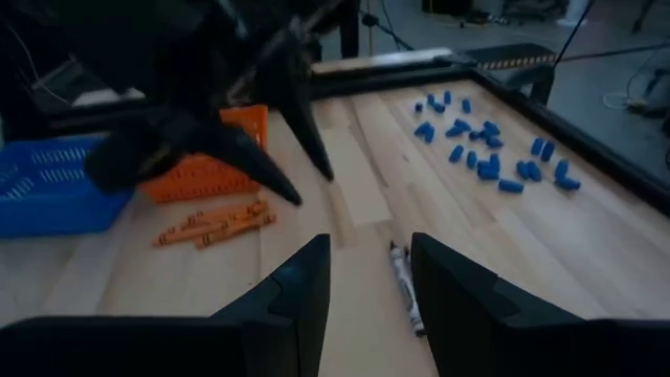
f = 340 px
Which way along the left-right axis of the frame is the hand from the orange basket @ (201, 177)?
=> Right
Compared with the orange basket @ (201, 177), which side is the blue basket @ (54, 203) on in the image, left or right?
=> Left
